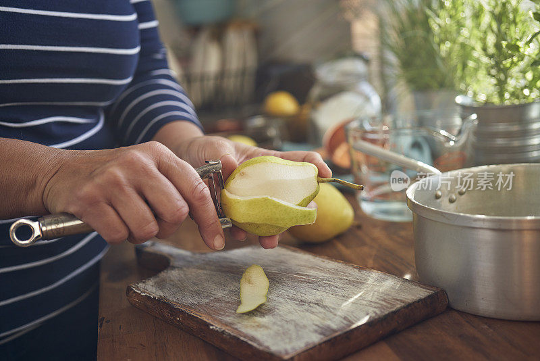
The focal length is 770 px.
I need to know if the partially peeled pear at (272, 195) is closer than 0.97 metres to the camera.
yes

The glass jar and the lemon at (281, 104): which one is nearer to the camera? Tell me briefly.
Going with the glass jar.

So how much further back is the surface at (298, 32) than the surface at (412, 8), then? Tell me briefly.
Around 0.822 metres, I think.

